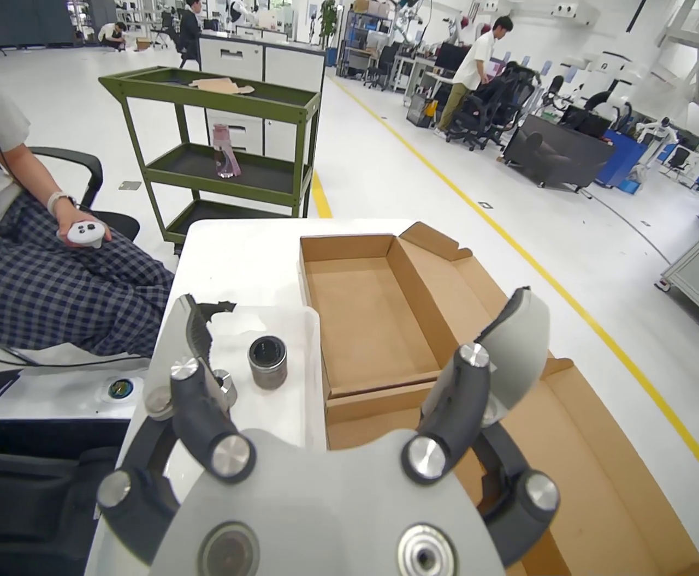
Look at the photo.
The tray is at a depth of 392 millimeters.
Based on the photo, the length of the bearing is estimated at 78 millimeters.
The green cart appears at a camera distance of 1021 millimeters.
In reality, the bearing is 47 millimeters wide.
